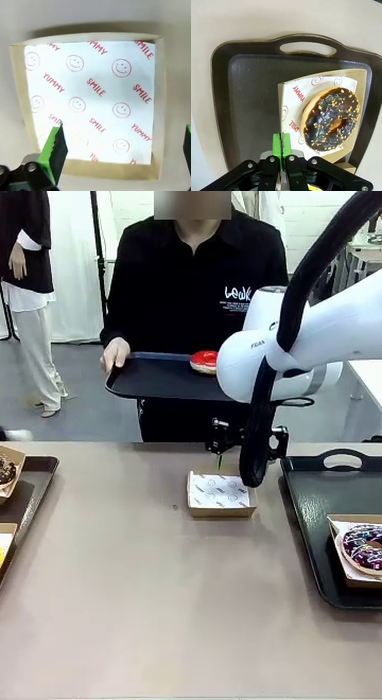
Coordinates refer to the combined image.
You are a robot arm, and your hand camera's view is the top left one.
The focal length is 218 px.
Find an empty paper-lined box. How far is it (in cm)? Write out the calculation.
Position in the image: (93, 97)
Opposite edges: (20, 106), (164, 106)
Apparent size = 164 - 20 = 144 px
True size ~ 13.8 cm
Depth = focal length * true size / apparent size = 218 * 13.8 / 144 = 20.9 cm
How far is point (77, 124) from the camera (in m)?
0.222
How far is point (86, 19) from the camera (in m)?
0.189
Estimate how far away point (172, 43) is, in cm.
18.5
